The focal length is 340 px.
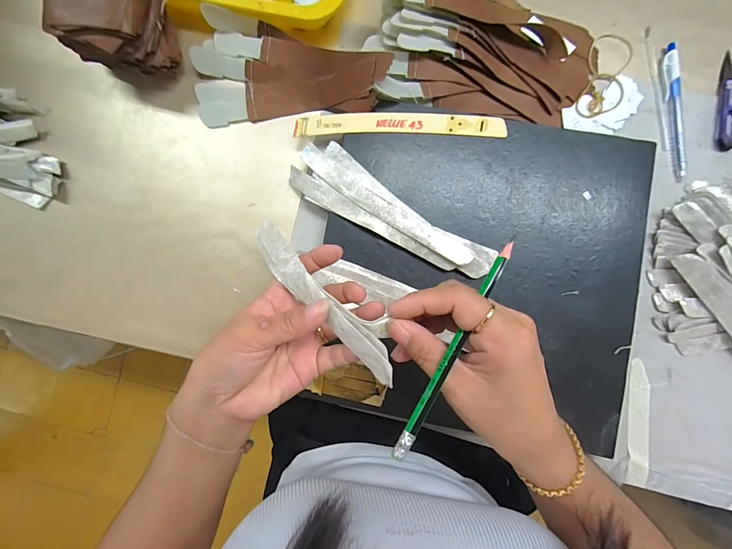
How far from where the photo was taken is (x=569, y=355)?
33.0cm

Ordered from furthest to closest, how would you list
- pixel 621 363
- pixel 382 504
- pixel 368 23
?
pixel 368 23
pixel 621 363
pixel 382 504

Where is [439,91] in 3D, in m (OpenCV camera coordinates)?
(0.072, -0.181, 0.341)

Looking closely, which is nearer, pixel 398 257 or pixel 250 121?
pixel 398 257

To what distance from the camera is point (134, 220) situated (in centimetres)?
37.5

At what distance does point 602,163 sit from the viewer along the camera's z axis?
1.088 ft

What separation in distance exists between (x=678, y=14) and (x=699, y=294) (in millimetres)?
285

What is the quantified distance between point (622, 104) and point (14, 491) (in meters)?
1.88

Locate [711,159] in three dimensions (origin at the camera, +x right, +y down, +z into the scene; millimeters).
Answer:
(348, -115, 347)

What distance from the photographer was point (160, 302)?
375mm

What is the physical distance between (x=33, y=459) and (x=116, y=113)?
139.3 cm

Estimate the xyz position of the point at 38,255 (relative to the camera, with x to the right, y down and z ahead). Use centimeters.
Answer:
(-36.3, -2.1, 38.1)

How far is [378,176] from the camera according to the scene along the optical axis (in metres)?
0.34

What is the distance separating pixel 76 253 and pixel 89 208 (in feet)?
0.17

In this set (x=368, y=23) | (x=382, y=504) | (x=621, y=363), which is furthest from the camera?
(x=368, y=23)

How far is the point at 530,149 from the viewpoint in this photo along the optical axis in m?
0.34

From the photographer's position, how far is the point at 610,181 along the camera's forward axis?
1.086 ft

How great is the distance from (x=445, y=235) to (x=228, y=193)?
0.23m

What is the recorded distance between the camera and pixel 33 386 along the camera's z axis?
1.09m

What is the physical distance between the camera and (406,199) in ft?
1.12

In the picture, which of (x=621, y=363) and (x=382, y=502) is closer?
(x=382, y=502)

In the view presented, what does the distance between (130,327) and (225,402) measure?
0.22 m
